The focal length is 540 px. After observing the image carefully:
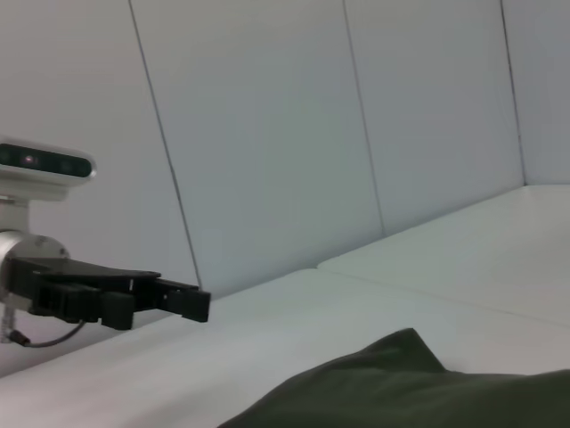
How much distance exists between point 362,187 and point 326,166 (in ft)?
0.299

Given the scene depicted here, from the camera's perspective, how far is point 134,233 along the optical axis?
85.6cm

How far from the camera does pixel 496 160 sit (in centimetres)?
120.3

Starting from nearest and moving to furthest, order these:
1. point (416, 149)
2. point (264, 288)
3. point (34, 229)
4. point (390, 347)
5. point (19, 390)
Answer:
point (390, 347)
point (19, 390)
point (34, 229)
point (264, 288)
point (416, 149)

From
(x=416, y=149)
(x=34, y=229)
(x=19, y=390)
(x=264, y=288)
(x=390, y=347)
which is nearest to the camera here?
(x=390, y=347)

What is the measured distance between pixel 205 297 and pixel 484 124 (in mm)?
923

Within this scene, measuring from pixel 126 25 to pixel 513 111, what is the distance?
0.835 metres

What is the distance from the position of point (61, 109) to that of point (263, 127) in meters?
0.323

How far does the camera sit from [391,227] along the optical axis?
109.4cm

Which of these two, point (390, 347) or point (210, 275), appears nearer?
point (390, 347)

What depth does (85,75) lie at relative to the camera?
2.658 ft

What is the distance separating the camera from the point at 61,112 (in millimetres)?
798

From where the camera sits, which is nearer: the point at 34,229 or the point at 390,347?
the point at 390,347

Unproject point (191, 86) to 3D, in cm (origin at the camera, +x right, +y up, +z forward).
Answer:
(-16.2, 21.1, 88.4)

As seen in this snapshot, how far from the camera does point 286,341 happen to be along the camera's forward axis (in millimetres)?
657

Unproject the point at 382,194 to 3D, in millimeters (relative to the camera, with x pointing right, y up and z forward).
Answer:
(184, 42, 1078)

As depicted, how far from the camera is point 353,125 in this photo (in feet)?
3.391

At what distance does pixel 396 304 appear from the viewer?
27.51 inches

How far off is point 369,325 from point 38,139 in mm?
535

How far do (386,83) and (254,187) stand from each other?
347mm

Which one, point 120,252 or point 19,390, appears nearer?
point 19,390

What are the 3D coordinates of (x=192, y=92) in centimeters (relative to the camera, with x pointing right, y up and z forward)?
(-16.0, 20.2, 88.7)

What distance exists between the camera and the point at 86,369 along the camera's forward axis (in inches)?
28.32
